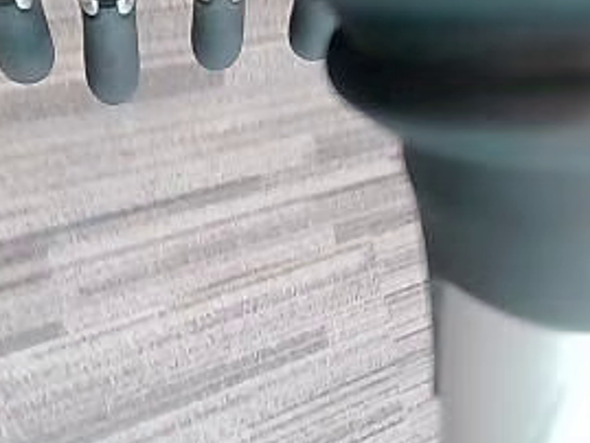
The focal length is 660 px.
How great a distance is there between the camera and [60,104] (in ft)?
1.859

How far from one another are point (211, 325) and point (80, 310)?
0.143m

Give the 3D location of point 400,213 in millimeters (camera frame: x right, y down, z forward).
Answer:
(118, -11, 827)

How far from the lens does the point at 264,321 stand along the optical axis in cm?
72.2

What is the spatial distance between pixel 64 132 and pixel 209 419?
328 mm

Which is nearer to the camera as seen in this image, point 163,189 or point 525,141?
point 525,141

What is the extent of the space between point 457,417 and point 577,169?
3.3cm

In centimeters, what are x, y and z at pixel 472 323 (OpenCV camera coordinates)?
(1.7, 1.0, 7.4)

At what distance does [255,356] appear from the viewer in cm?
71.9

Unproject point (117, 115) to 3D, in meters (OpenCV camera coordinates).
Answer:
(-0.165, -0.100, 0.600)

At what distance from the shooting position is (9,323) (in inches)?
22.02

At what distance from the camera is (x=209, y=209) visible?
668mm

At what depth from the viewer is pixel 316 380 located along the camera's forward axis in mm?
772

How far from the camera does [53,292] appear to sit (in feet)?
1.904

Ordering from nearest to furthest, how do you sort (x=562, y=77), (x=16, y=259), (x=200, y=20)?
(x=562, y=77) < (x=200, y=20) < (x=16, y=259)

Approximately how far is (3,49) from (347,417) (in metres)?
0.714

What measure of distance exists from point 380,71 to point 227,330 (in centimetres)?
64.7

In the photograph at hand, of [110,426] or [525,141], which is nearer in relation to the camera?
[525,141]

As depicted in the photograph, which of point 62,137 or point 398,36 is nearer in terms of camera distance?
point 398,36

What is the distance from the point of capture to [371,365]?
2.689 ft

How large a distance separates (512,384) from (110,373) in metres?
0.595

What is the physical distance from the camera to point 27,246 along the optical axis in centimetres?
56.1

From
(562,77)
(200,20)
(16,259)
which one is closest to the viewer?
(562,77)
